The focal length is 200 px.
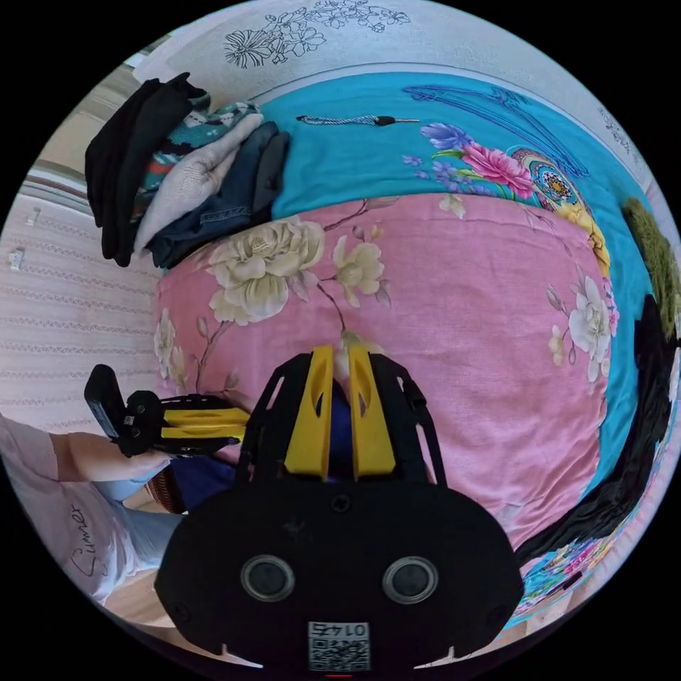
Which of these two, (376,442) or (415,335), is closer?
(376,442)

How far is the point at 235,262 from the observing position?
0.26 meters

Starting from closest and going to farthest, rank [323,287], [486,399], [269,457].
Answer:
[269,457] < [486,399] < [323,287]

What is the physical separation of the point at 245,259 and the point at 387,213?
20.0 centimetres

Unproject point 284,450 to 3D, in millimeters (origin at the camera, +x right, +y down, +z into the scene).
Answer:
(-19, 36, 63)

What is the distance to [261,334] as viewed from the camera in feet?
0.79

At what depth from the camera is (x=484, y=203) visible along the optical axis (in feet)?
0.54

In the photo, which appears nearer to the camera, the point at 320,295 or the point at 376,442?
the point at 376,442

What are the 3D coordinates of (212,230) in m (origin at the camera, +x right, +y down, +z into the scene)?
(-0.192, -0.177, 0.240)

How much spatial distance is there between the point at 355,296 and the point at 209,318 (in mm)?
217

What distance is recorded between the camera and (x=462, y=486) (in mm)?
162

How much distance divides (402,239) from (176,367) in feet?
1.33

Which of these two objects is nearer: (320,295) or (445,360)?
(445,360)

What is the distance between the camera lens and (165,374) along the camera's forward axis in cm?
30.8

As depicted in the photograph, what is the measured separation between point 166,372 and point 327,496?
0.43 metres

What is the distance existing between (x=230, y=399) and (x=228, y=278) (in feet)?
0.57

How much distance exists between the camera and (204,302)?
26.5 cm

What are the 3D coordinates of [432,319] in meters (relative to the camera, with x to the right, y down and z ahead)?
(0.093, -0.027, 0.182)

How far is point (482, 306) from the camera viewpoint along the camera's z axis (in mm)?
167

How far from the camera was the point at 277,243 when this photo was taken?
243 millimetres

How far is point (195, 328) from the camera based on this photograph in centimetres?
26.8

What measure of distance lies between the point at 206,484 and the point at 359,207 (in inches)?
19.93

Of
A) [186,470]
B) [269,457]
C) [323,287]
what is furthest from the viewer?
[186,470]
